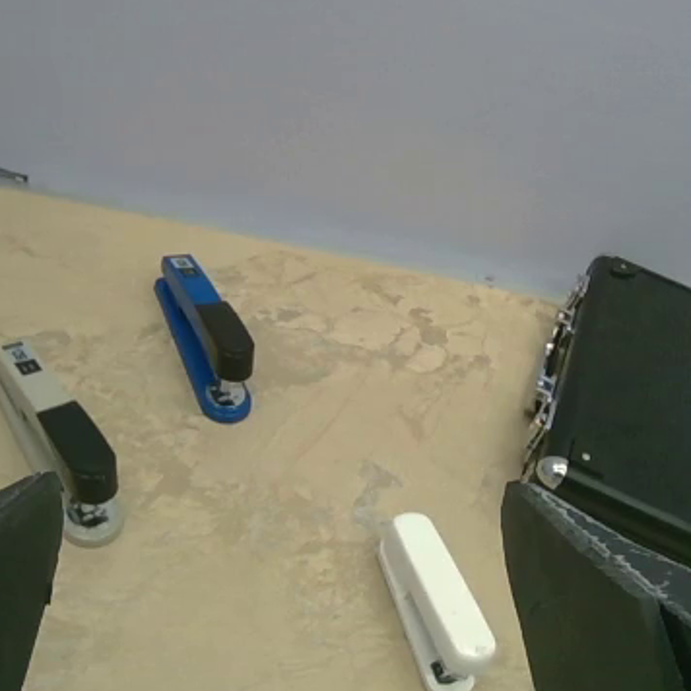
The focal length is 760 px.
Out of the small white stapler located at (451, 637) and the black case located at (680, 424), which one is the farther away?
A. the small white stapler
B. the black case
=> B
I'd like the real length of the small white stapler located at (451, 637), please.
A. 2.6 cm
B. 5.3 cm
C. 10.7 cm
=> C
